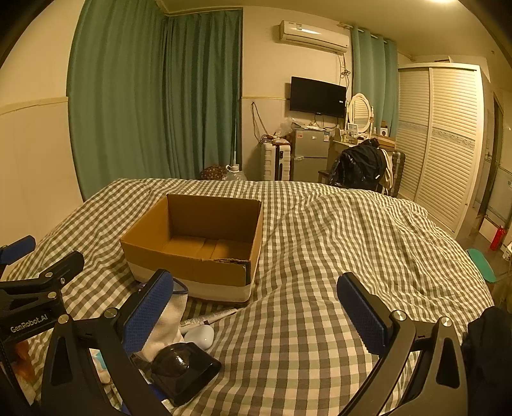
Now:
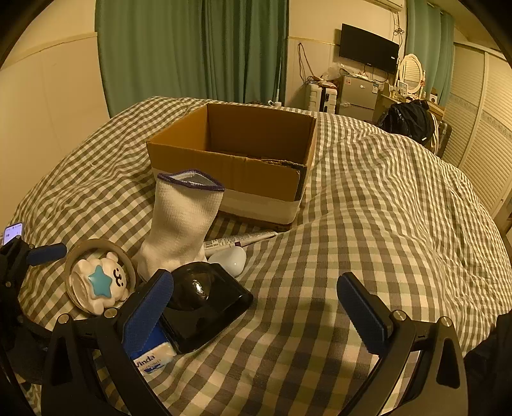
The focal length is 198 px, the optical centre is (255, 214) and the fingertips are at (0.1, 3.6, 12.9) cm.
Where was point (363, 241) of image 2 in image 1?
[300, 312]
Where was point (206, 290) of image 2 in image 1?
[186, 361]
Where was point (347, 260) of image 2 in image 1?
[286, 330]
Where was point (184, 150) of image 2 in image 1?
[151, 251]
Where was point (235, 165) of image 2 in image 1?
[194, 264]
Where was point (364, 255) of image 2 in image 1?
[301, 324]
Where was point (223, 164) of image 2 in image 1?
[184, 263]
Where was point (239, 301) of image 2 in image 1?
[211, 367]
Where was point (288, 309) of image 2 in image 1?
[245, 370]
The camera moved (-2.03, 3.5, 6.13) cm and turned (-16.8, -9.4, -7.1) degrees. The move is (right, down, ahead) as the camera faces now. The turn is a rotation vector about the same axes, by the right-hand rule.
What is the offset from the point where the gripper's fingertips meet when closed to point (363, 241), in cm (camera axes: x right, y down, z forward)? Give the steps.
In image 1: (300, 312)
Lens distortion: too large to triangulate
Depth by eye ≈ 15.9 cm
Right of the camera ≈ 9.7 cm
Down from the camera ≈ 2.4 cm
From the fingertips = (right, down, depth) − fingertips = (9.7, 2.4, 15.9) − (0.1, 3.6, 12.9) = (9.6, -1.2, 3.0) cm
Between the fingers? no
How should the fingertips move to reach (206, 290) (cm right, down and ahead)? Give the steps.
In image 1: (186, 361)
Lens distortion: too large to triangulate
Depth by eye ≈ 13.9 cm
Right of the camera ≈ -3.7 cm
Down from the camera ≈ 5.7 cm
From the fingertips = (right, down, depth) − fingertips = (-3.7, 5.7, 13.9) − (0.1, 3.6, 12.9) = (-3.8, 2.1, 1.0) cm
Between the fingers? no
